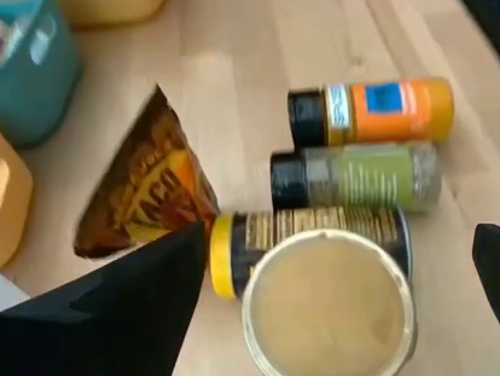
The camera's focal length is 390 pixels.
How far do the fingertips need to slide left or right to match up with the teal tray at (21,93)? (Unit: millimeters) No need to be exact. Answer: left: 208mm
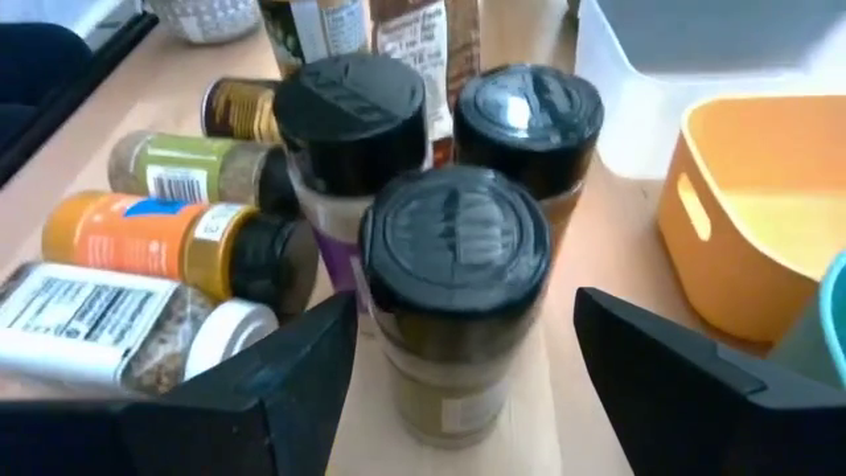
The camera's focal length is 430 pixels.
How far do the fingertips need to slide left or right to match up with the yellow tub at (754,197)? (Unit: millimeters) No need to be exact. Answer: right: 170mm
